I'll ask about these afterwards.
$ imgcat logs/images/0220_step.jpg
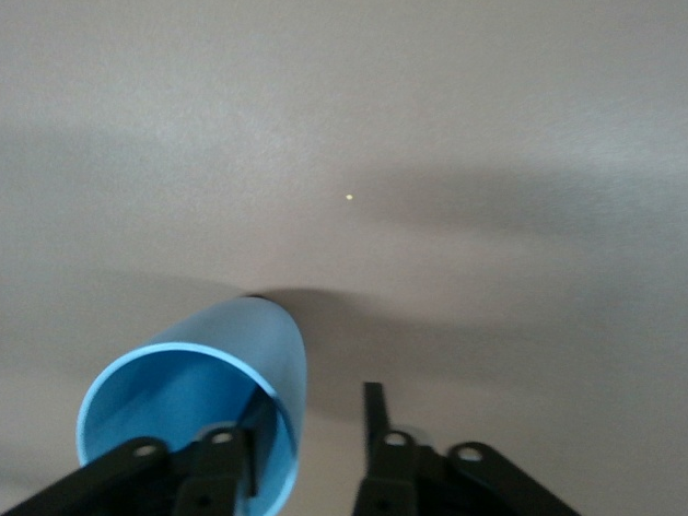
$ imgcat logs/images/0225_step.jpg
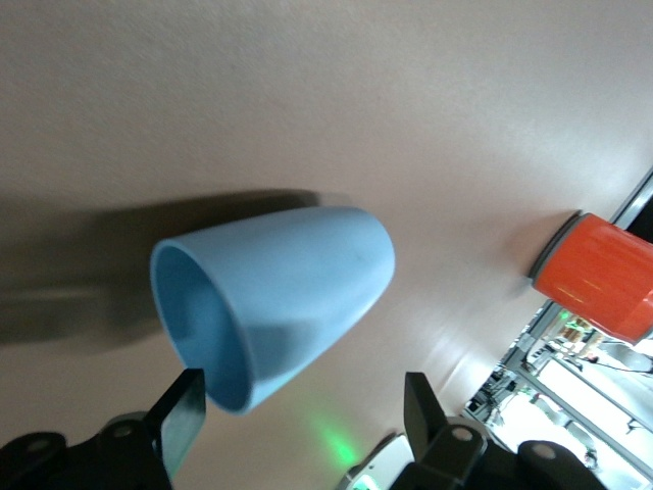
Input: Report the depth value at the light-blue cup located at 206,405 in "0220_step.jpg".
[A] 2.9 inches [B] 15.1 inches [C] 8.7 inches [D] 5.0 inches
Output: C
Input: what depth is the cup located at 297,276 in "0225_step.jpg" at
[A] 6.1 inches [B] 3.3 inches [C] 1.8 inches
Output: A
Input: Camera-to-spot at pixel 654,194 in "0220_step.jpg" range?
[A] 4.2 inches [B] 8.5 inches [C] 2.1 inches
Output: B
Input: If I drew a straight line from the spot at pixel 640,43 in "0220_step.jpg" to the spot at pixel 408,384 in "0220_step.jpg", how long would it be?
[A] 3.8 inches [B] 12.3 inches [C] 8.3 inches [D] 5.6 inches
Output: C
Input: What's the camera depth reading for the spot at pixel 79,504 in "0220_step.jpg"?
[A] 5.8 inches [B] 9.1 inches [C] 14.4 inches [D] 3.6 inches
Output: D
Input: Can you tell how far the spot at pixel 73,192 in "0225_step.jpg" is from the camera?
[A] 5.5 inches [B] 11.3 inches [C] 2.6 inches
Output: A
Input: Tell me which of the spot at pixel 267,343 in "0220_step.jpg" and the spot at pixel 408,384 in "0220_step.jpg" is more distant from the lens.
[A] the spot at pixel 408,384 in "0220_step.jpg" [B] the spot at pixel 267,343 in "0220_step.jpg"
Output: A
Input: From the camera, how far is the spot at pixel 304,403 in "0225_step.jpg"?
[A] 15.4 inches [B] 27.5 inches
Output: A
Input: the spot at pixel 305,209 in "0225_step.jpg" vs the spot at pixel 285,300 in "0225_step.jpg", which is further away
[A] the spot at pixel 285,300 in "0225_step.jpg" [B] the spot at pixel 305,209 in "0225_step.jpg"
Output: B
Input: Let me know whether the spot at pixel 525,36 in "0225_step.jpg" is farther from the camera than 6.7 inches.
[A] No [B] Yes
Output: B
